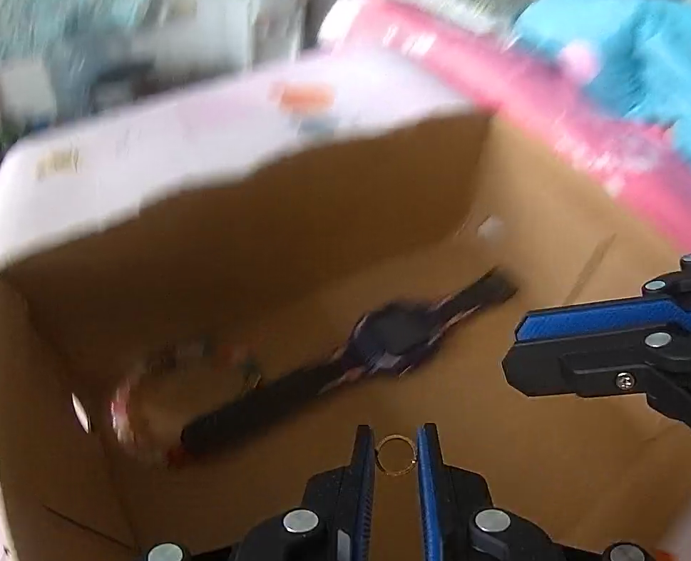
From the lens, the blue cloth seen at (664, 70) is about 0.40 m away.
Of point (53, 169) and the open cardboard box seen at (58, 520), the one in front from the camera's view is the open cardboard box seen at (58, 520).
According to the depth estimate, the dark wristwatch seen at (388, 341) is 0.25 m from the camera.
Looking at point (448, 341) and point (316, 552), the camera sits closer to point (316, 552).
